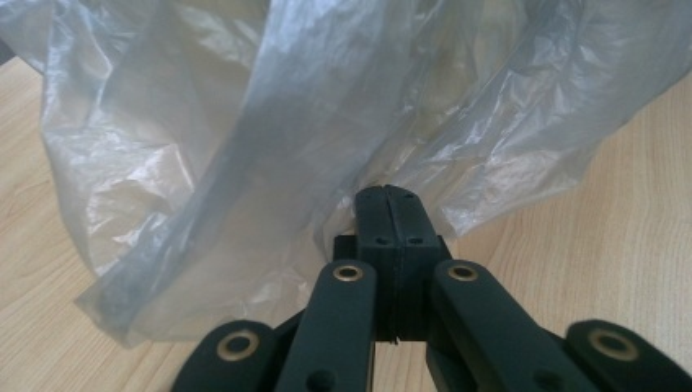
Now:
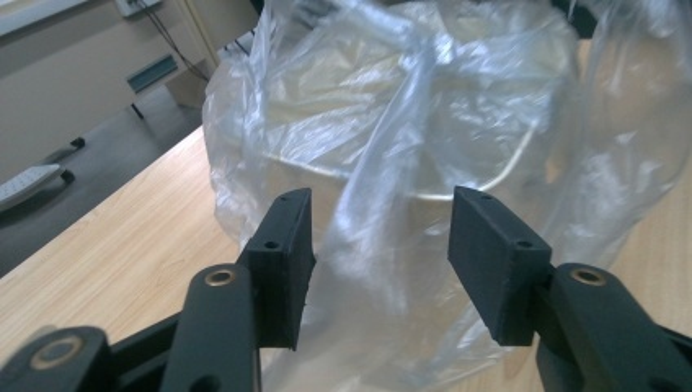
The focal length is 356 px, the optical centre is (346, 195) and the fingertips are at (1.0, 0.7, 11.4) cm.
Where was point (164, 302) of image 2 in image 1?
[17, 237]
